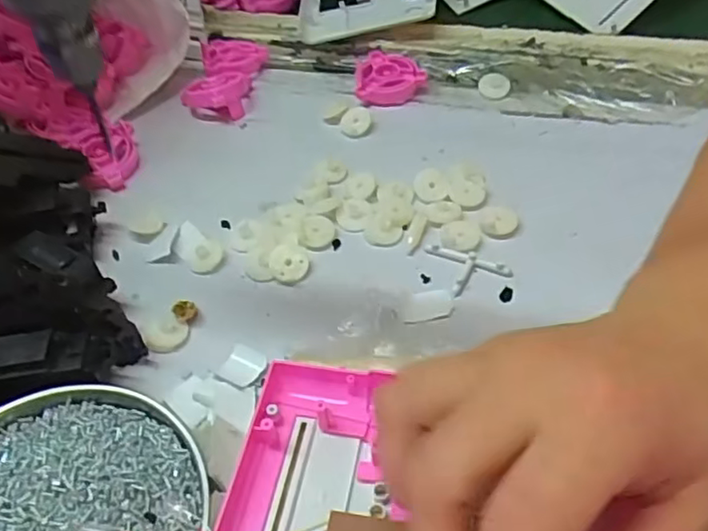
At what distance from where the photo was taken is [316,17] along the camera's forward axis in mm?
548

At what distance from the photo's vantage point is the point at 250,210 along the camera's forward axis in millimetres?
418

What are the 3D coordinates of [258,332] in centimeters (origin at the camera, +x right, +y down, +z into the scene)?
(-5.2, 3.6, 34.9)

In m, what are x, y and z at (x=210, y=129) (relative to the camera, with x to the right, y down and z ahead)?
(-0.109, -0.104, 0.492)

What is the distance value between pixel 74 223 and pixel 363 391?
8.71 inches

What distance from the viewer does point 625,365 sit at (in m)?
0.18

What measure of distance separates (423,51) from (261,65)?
13.7 cm

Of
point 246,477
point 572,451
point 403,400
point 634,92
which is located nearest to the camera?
point 572,451

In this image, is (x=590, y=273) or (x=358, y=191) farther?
(x=358, y=191)

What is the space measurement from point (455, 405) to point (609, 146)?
1.054 ft

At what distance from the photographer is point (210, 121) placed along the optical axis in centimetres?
50.1

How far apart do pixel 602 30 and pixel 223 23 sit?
0.32 metres

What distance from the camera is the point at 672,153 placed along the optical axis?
0.43 meters

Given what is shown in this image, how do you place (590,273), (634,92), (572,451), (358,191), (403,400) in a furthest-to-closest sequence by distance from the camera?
(634,92)
(358,191)
(590,273)
(403,400)
(572,451)

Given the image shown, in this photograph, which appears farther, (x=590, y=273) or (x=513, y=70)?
(x=513, y=70)

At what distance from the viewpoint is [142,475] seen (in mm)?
279

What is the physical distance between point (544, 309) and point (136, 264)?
24.4 centimetres

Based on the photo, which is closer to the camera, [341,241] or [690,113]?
[341,241]

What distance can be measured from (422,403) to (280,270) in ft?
0.65

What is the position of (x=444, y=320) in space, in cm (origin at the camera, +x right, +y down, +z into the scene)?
(4.9, 3.0, 35.1)

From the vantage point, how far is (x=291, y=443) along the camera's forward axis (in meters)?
0.27

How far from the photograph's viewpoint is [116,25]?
511mm

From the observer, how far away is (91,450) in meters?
0.29
